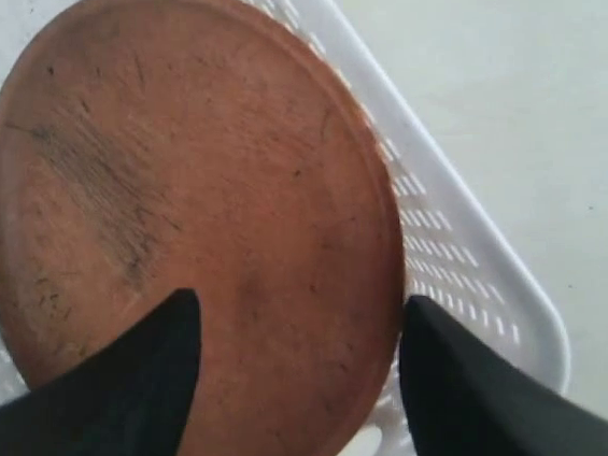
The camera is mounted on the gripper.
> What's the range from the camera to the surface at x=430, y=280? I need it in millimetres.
Approximately 200 millimetres.
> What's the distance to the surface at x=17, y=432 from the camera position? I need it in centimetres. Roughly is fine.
The depth is 6 centimetres.
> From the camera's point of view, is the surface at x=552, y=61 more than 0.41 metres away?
no
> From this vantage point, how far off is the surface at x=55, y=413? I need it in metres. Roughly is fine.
The camera is 0.07 metres from the surface at x=55, y=413.
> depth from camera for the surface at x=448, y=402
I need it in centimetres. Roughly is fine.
The surface at x=448, y=402 sits about 9 centimetres away.
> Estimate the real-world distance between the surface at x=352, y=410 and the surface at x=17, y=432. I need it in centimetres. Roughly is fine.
It's about 10 centimetres.
